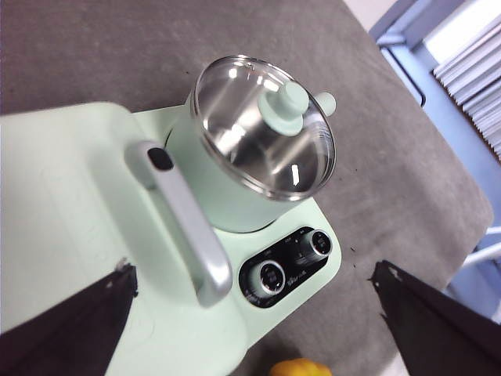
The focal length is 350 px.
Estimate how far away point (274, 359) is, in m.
0.393
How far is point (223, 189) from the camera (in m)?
0.311
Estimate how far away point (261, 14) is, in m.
0.705
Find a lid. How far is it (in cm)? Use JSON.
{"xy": [267, 132], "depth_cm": 34.0}
